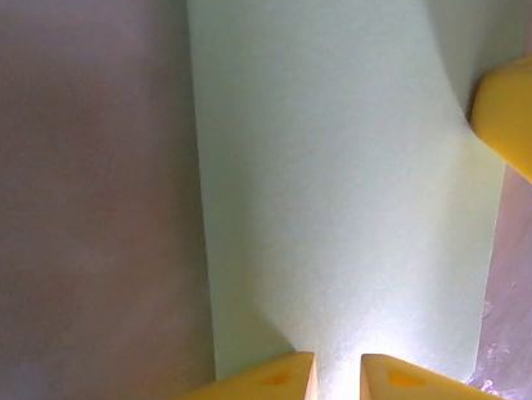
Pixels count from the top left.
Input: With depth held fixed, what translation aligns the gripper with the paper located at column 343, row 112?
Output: right by 0.001 m / up by 0.044 m
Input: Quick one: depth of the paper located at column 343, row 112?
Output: 0.096 m
